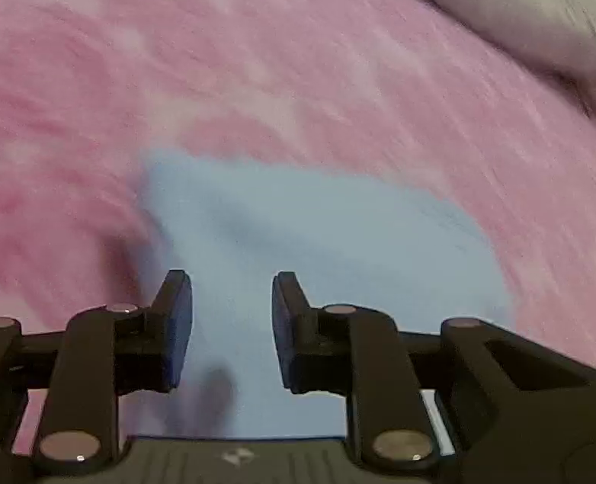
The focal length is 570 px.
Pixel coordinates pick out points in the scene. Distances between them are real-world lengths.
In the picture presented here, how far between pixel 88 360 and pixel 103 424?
1.8 centimetres

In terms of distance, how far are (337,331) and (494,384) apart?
3.6 centimetres

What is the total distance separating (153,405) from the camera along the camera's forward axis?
0.156m

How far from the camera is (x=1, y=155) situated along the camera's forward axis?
188 millimetres

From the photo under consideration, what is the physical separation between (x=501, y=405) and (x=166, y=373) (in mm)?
58

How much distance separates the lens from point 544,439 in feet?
0.214

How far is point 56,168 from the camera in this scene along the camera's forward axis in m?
0.198

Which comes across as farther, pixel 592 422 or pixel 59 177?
pixel 59 177

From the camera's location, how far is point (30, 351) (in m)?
0.089

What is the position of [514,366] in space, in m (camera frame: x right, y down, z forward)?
(0.036, 0.021, 0.090)

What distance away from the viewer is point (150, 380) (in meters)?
0.101

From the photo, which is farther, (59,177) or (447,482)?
(59,177)

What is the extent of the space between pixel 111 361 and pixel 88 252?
0.114 metres

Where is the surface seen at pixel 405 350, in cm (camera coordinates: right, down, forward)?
(1.8, 1.8, 9.3)

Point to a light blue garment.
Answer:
(325, 248)

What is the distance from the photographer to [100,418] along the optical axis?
0.070m

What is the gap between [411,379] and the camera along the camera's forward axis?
0.273ft
